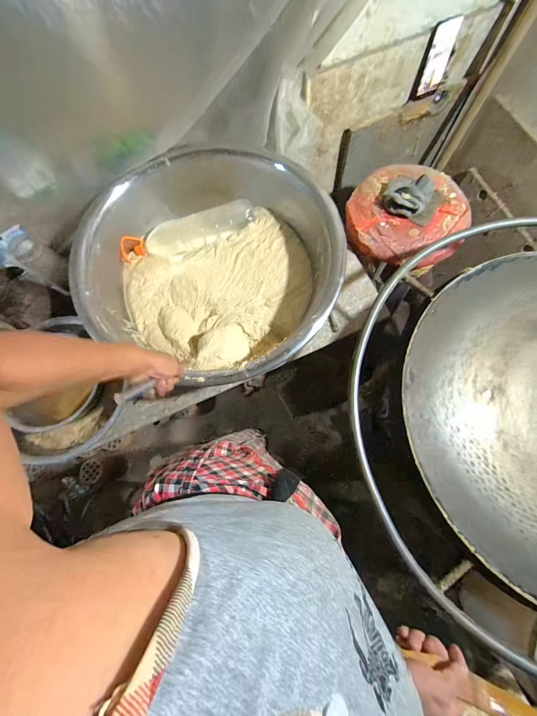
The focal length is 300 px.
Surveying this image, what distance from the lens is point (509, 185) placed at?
926 mm

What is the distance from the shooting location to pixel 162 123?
66.3 cm

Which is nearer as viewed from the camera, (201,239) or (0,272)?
(0,272)

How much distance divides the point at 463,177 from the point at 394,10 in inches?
22.84

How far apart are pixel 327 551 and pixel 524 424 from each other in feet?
1.559

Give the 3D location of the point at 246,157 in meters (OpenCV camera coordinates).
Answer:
(-0.057, -0.513, 0.755)

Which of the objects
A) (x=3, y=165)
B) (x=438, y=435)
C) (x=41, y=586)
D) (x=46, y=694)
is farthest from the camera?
(x=3, y=165)

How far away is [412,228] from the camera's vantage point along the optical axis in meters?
0.779

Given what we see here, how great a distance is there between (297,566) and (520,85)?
4.372ft

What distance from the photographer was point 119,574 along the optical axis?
0.497 ft

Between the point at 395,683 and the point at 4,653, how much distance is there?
0.843 ft

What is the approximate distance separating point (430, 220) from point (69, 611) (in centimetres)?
95.9

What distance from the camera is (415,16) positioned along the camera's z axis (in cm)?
69.4

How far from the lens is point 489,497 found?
0.469 m

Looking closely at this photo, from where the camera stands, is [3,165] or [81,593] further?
[3,165]

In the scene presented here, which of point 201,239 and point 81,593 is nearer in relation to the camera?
point 81,593

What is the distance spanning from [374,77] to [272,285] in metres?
0.606

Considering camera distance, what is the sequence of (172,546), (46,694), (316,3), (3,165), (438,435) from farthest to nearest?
(3,165) > (316,3) > (438,435) > (172,546) > (46,694)

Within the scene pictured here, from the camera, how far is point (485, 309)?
1.858 ft

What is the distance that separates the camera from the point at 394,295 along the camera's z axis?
0.993 m

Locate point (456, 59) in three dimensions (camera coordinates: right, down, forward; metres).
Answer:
(0.526, -0.832, 0.819)

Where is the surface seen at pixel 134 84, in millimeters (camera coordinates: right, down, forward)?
(-267, -546, 591)

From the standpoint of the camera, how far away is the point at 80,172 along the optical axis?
72.1 centimetres
